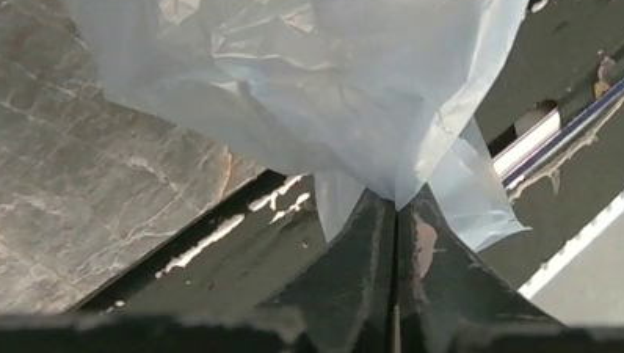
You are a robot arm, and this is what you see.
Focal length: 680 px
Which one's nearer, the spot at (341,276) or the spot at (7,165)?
the spot at (341,276)
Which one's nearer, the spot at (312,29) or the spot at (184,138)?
the spot at (312,29)
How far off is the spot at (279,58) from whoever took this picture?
12.8 centimetres
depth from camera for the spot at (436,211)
11.9 centimetres
